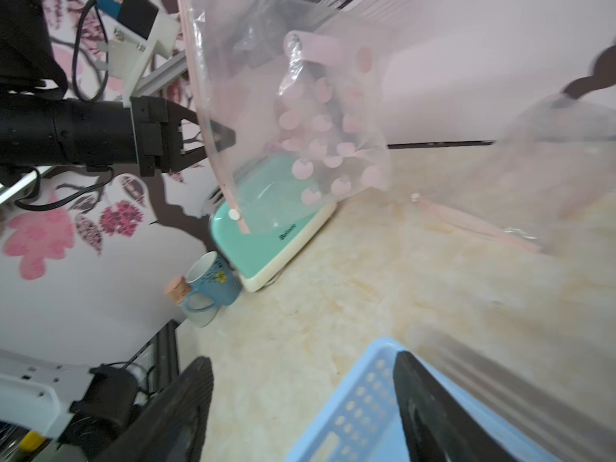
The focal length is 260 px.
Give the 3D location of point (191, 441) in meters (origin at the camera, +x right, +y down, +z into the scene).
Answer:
(-0.037, 0.062, 0.083)

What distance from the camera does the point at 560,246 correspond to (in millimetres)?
305

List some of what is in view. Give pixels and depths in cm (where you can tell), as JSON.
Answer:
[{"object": "clear zipper bag", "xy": [290, 120]}, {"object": "mint toaster", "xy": [275, 224]}, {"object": "blue mug", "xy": [210, 280], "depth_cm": 54.8}, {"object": "blue basket", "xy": [362, 408], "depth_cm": 25.7}]

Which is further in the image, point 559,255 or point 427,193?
point 427,193

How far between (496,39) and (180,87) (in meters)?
0.636

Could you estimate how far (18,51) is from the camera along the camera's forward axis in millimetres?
192

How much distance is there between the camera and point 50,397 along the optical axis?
327 mm

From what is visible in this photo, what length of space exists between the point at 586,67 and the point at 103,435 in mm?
812

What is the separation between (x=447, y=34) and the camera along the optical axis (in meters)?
0.459

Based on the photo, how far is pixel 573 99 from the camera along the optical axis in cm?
39.9

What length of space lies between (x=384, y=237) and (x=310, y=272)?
15.7 cm

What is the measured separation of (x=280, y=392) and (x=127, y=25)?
43.1 centimetres

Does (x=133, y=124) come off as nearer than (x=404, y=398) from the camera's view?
No

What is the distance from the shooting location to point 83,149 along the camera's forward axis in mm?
226

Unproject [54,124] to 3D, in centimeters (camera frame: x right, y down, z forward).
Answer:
(-21.7, -8.4, 21.3)

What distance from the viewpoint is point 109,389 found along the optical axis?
1.223 ft

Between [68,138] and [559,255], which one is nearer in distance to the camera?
[68,138]

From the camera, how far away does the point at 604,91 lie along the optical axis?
1.218ft
